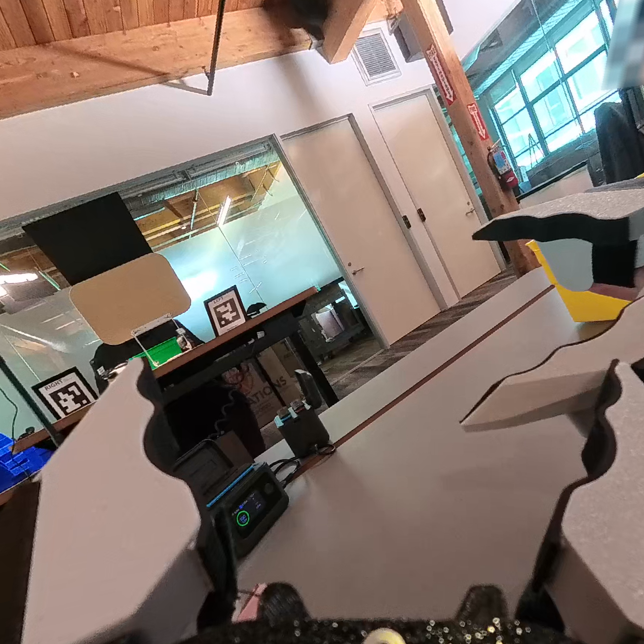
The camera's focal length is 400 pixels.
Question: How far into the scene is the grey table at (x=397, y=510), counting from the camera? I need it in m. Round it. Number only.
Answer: 0.26

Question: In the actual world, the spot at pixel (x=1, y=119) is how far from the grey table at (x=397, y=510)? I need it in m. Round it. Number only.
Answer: 4.37

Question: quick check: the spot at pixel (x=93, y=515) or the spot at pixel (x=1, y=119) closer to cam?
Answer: spot at pixel (x=93, y=515)

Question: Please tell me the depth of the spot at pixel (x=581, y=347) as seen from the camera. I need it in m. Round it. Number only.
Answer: 0.14

